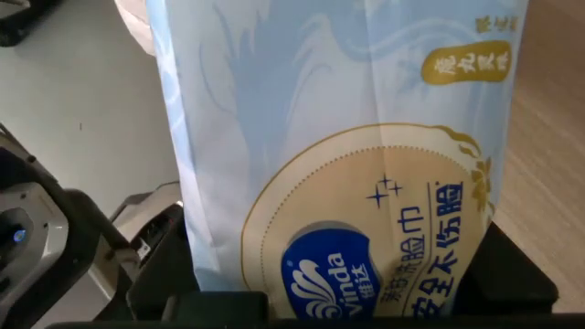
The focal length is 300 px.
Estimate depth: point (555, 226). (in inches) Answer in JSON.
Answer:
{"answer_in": 10.7}
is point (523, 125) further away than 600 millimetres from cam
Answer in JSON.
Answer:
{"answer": false}
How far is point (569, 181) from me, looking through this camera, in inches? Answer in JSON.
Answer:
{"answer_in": 10.9}
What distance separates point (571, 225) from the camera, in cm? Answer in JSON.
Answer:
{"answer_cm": 26.9}
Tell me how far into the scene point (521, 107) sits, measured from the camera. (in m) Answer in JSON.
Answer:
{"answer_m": 0.302}
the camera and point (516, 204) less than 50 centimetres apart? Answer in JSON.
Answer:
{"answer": true}
